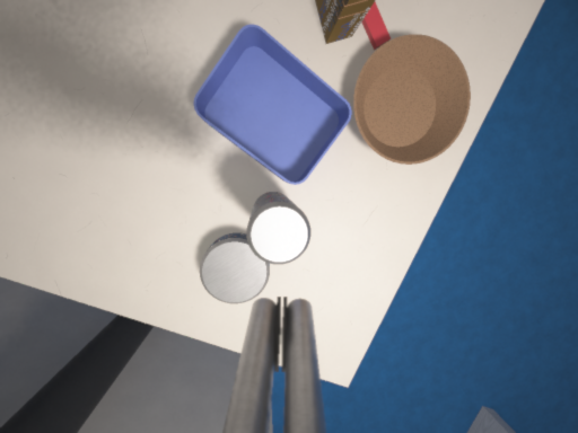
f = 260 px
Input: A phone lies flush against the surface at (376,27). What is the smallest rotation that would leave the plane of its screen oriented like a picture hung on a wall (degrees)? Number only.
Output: 89
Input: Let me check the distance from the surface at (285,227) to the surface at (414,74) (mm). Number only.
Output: 273
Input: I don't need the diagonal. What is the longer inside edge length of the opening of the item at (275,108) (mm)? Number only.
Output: 142
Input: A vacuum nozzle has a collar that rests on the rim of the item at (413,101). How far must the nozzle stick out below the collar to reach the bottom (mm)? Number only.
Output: 28
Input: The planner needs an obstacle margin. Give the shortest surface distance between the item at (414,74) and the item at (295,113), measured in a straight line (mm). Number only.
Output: 6
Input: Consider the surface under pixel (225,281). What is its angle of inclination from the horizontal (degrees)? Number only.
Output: 0
